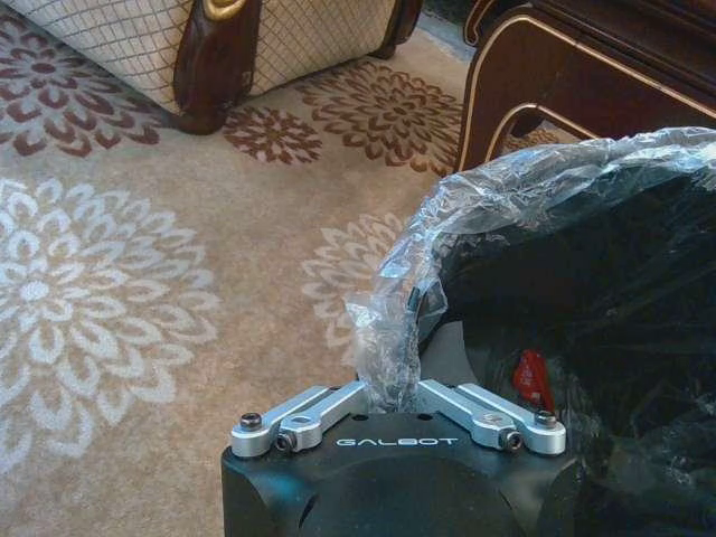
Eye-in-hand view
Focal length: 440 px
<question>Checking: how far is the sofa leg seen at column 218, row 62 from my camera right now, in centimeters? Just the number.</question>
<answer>77.5</answer>
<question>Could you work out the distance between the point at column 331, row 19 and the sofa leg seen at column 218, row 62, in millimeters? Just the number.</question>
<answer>389</answer>
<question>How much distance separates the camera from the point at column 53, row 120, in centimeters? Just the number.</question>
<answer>78.4</answer>
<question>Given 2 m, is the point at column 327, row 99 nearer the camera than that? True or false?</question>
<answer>true</answer>
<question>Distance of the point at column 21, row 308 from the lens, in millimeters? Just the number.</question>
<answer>546</answer>
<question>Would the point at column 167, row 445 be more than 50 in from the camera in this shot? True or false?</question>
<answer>false</answer>
